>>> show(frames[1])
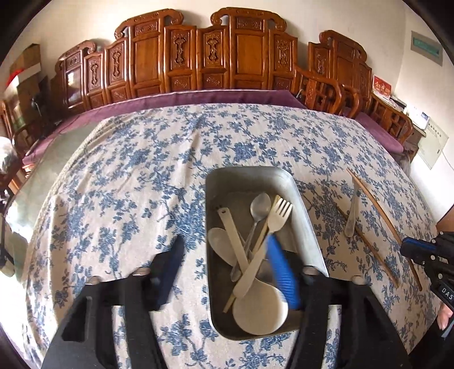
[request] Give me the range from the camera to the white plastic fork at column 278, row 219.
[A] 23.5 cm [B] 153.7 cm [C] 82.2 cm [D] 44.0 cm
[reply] A
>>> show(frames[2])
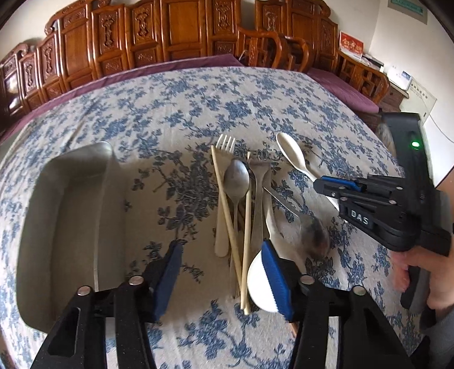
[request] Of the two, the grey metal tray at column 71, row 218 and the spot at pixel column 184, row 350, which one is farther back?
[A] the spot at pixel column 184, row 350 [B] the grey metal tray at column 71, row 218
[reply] B
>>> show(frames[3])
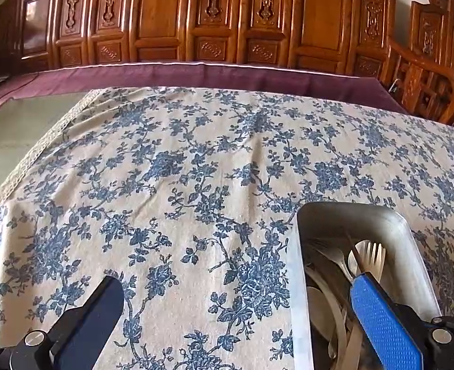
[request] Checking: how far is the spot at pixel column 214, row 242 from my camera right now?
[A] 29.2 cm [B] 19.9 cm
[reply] A
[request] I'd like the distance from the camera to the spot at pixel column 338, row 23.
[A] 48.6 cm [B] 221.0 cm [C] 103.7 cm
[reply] C
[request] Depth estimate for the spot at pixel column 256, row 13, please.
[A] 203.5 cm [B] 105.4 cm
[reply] B
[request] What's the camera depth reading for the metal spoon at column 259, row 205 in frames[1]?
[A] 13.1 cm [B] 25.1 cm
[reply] B
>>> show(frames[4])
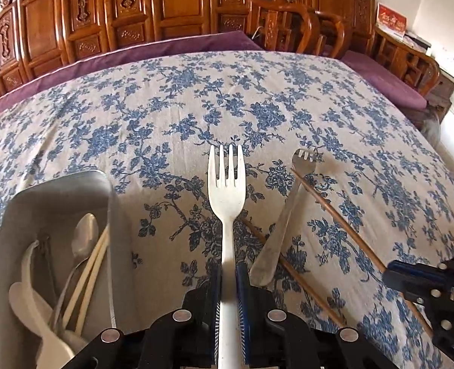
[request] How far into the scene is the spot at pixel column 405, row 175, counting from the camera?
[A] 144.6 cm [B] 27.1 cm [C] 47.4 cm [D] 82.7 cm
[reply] B
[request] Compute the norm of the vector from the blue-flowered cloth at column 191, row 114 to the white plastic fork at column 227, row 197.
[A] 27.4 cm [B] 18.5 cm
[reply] B
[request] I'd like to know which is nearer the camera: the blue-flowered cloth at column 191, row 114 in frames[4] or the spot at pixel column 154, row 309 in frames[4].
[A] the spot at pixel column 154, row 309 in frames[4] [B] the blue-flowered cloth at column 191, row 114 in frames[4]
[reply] A
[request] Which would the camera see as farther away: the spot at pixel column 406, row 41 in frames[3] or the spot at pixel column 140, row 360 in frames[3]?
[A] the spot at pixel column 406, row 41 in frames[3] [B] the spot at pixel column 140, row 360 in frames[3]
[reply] A
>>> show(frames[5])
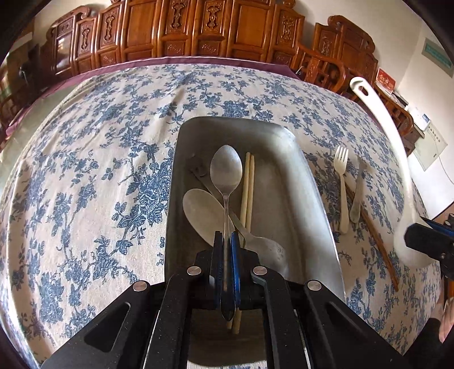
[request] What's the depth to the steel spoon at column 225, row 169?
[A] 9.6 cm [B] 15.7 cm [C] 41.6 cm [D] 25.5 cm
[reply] B
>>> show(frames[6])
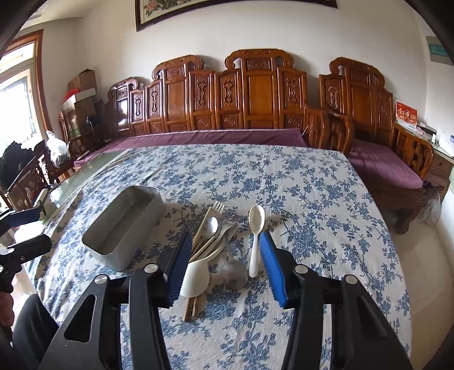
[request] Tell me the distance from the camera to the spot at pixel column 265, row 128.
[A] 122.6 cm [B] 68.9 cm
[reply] A
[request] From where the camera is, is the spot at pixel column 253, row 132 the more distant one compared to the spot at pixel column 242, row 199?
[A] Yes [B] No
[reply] A
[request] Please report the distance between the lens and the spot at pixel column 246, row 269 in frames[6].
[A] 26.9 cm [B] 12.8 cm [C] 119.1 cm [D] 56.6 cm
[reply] A
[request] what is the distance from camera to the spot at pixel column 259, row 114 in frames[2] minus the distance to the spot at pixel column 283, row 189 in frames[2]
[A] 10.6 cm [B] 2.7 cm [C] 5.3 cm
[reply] A
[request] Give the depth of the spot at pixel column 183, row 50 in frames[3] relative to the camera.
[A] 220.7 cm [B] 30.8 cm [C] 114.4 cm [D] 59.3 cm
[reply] C
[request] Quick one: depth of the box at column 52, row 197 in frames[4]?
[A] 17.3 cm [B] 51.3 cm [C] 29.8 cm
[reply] A
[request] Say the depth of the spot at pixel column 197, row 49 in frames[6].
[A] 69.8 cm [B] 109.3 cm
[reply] B
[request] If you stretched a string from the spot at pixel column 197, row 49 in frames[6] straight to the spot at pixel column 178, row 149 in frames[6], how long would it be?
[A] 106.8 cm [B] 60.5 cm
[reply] A
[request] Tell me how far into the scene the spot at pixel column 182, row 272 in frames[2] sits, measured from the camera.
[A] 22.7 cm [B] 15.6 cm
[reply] B
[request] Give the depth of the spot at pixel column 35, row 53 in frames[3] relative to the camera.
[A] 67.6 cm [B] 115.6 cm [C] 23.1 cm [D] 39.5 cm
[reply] B
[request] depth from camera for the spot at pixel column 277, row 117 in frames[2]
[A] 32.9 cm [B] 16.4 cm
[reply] A
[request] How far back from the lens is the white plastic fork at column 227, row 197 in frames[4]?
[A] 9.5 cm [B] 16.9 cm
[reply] B
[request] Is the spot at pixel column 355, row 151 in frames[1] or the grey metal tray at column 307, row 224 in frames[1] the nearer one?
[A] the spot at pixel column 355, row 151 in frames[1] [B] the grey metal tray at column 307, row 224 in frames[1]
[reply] B
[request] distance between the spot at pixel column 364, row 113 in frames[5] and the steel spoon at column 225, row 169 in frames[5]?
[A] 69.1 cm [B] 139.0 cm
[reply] A
